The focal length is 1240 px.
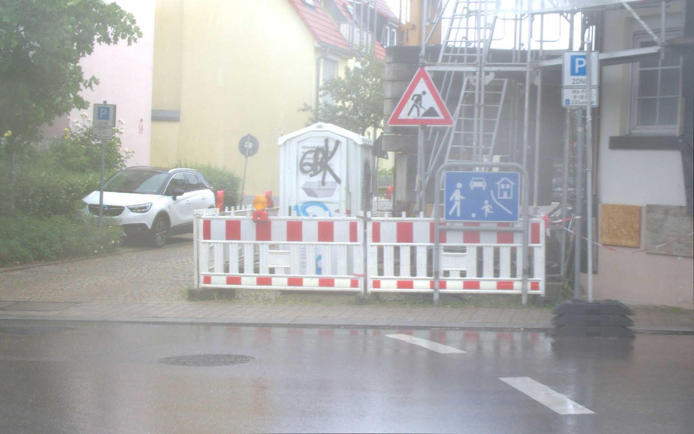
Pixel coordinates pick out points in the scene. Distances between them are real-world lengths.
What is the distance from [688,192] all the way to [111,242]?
37.5ft

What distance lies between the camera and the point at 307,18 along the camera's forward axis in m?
40.6

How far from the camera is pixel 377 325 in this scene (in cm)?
1327

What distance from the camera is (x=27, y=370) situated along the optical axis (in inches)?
408

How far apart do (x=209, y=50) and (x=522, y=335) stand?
3022 cm

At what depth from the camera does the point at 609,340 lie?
12372mm

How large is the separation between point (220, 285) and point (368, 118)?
80.6 feet

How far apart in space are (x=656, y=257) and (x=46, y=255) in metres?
10.6

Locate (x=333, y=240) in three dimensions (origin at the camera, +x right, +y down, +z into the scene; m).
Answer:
(-0.14, 0.34, 15.20)

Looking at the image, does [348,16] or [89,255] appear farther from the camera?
[348,16]

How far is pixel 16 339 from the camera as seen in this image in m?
12.4

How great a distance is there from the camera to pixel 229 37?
41401mm

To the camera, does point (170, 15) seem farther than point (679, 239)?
Yes

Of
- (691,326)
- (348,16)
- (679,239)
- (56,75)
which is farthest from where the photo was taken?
(348,16)

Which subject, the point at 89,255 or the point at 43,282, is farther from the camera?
the point at 89,255

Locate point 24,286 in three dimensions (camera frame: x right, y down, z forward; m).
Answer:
(-4.50, 1.03, 17.40)

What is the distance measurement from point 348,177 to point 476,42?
3.69 meters

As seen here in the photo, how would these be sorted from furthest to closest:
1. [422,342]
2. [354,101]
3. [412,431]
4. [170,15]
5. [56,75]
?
1. [170,15]
2. [354,101]
3. [56,75]
4. [422,342]
5. [412,431]

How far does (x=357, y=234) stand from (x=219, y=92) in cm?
2715

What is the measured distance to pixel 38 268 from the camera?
65.0 feet

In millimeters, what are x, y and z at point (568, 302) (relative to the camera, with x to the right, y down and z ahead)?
(2643, 1053, 14620)

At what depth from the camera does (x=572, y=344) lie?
40.2 feet

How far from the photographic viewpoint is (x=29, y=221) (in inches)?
872
